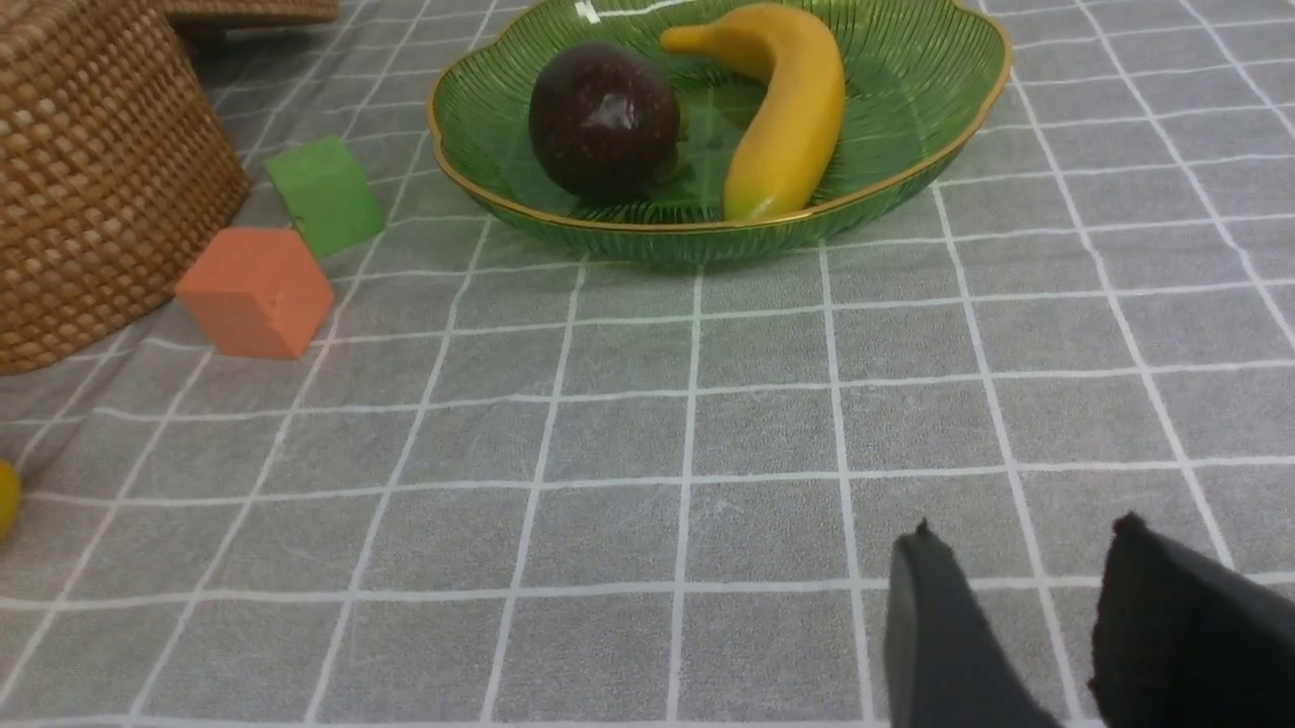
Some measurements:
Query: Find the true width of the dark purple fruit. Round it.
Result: 6 cm
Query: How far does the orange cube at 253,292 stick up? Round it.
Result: 4 cm
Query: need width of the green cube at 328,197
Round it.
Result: 4 cm
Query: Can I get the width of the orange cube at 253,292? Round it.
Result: 5 cm
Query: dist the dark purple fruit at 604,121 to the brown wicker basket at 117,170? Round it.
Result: 20 cm
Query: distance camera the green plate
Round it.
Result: 43 cm
